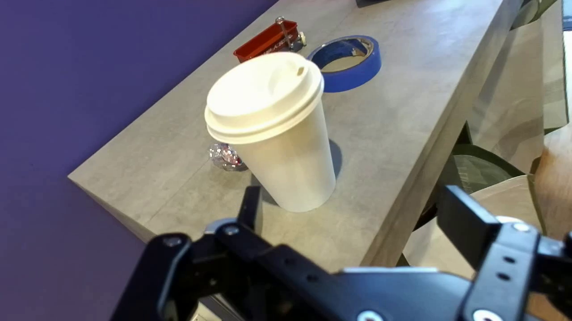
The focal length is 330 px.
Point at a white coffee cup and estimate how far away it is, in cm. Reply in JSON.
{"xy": [265, 118], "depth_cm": 20.5}
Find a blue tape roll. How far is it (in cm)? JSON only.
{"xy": [350, 46], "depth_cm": 44.2}
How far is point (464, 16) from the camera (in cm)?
42.5
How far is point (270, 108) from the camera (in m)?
0.203
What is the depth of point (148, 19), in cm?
52.5
